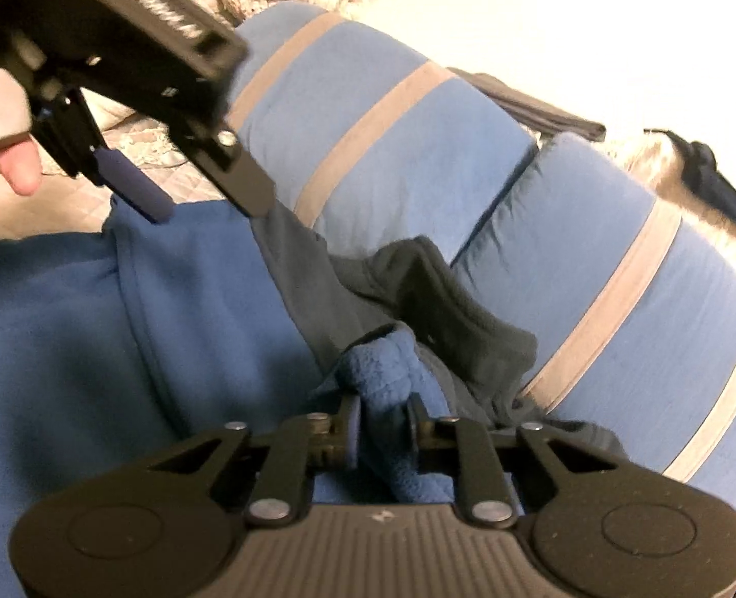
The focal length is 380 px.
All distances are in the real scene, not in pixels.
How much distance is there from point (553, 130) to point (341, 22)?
1.222 feet

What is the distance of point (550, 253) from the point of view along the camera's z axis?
0.38m

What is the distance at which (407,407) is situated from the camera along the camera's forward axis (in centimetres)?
12.4

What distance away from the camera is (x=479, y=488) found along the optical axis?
61mm

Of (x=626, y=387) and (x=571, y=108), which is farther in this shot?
(x=571, y=108)

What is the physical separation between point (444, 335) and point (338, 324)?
0.10 meters

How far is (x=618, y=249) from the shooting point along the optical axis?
0.35 meters

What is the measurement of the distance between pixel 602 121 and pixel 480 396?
0.62 m

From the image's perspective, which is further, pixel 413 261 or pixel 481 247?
pixel 481 247

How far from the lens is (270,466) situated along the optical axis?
7.0cm

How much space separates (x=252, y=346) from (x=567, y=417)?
333 mm

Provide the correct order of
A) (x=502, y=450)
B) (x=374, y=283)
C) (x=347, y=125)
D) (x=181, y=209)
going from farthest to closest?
(x=347, y=125)
(x=374, y=283)
(x=181, y=209)
(x=502, y=450)

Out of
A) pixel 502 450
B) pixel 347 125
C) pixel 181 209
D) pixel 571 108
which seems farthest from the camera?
pixel 571 108

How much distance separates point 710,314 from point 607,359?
15.1cm

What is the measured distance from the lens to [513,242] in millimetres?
400

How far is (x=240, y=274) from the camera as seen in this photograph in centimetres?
28.1

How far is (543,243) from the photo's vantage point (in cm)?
38.5

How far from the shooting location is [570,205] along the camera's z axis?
1.245 ft

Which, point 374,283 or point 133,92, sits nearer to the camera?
point 133,92

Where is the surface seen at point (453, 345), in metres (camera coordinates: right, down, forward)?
(0.074, 0.040, 0.322)

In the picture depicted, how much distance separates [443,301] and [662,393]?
0.28m

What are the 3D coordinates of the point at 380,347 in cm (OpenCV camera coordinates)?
(0.4, 1.7, 13.3)

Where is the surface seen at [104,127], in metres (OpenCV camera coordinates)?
(-0.426, -0.280, 0.454)
